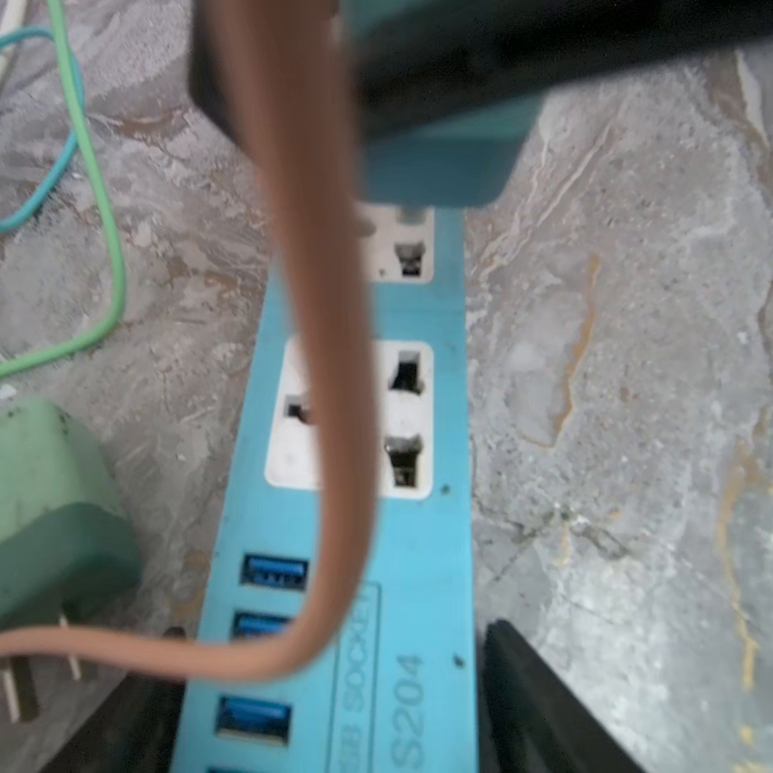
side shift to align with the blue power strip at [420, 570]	Right: 1.4 cm.
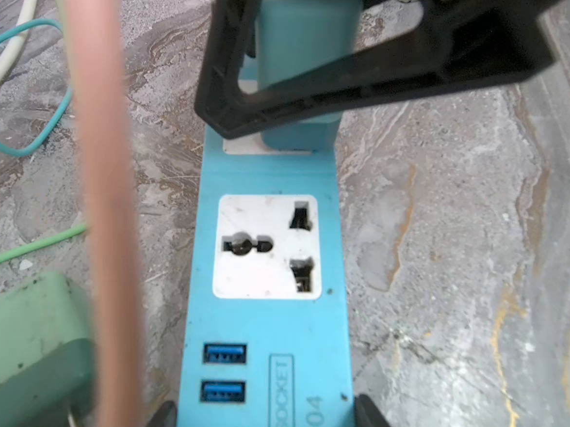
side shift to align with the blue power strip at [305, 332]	Right: 1.1 cm.
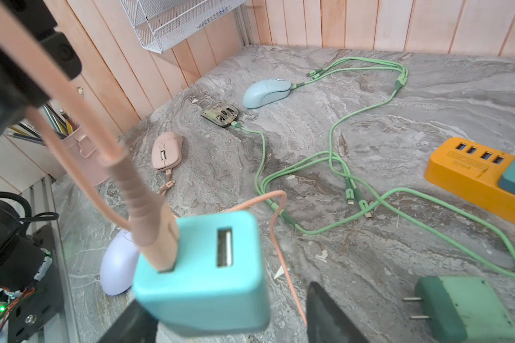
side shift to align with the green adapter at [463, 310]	Right: 17.5 cm.
